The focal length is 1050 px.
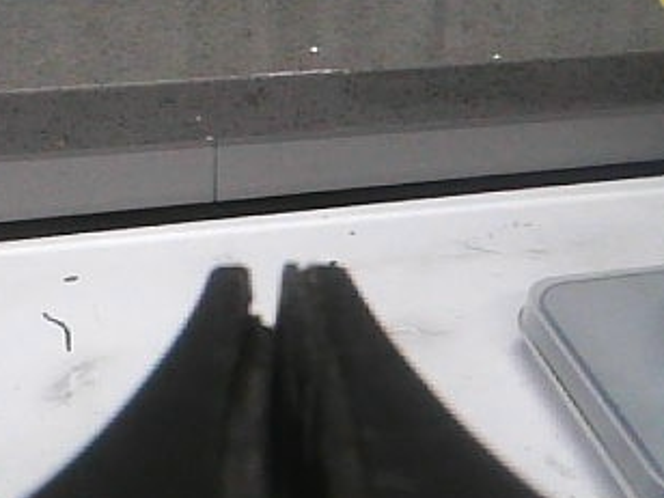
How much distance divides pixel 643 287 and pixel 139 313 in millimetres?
258

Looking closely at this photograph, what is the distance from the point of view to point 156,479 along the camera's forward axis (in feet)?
0.251

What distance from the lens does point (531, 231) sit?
65.1 cm

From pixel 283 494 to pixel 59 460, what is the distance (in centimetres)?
39.7

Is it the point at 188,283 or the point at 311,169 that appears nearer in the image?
the point at 188,283

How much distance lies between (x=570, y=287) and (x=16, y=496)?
0.277 metres

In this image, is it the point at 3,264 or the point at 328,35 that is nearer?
the point at 3,264

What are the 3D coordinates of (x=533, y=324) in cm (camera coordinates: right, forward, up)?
(9.7, 52.8, -3.5)

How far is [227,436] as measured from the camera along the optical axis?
85 millimetres

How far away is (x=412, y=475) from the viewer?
0.264 feet

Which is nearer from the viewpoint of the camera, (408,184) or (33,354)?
(33,354)

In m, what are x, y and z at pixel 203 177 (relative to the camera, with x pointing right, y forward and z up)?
(-0.077, 0.629, 0.042)

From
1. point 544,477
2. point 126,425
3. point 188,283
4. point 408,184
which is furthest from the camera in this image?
point 408,184

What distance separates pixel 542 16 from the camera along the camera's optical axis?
69.4 cm

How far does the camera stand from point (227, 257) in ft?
2.004

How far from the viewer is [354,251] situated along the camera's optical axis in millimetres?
625

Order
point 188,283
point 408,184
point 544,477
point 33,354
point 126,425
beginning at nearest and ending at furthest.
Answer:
point 126,425
point 544,477
point 33,354
point 188,283
point 408,184

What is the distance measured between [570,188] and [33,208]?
34.0 cm

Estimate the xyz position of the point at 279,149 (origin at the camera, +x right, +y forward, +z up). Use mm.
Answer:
(-31, 630, 59)

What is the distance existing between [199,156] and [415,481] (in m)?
0.551

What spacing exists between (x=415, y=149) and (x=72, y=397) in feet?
0.865

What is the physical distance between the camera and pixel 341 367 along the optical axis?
0.323 feet

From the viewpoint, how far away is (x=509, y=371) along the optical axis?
21.39 inches
